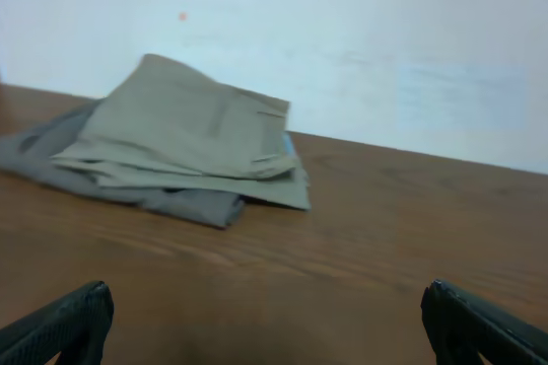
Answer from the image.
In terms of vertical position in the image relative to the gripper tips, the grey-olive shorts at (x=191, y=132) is further up.
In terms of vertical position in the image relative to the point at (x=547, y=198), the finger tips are further down.
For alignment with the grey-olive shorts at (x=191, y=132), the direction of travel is left.
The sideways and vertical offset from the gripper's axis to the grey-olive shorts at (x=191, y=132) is 4.3 inches to the left and 2.7 inches down.
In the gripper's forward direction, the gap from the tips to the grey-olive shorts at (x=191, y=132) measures 14.9 inches.
